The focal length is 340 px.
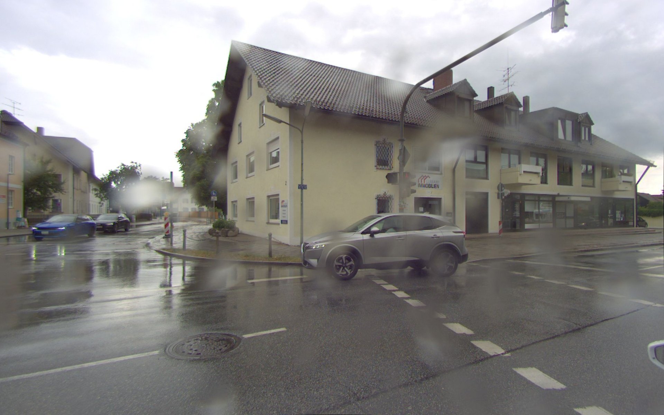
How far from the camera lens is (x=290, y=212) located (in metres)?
15.6

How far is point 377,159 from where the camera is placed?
18854 millimetres

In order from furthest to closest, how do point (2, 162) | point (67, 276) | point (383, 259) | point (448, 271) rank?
point (67, 276) > point (2, 162) > point (448, 271) > point (383, 259)

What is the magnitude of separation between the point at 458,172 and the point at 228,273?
17.5 meters

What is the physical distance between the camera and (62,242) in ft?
63.7

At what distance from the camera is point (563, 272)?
29.0 ft

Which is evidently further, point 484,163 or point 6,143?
point 6,143

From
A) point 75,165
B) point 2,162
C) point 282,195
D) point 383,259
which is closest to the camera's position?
point 383,259

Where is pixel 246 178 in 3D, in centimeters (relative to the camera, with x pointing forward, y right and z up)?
(2163, -563, 192)

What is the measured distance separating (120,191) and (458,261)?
62573mm

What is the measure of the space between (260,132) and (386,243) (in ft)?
41.5

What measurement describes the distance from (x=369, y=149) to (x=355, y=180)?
5.88ft

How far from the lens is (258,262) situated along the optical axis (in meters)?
11.4

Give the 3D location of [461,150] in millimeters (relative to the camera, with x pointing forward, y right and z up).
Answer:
(21129, 7858, 3571)

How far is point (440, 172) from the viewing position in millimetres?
20241

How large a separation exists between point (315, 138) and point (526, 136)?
15.3m

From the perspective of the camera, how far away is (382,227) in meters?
8.37

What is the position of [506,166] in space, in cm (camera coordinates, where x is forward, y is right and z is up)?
(2235, 1131, 272)

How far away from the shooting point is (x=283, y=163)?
52.2 ft

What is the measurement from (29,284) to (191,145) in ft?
72.5

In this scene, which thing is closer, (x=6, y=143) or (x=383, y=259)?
(x=383, y=259)

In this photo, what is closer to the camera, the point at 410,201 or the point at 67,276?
the point at 410,201

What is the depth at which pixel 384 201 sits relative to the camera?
18.7 meters
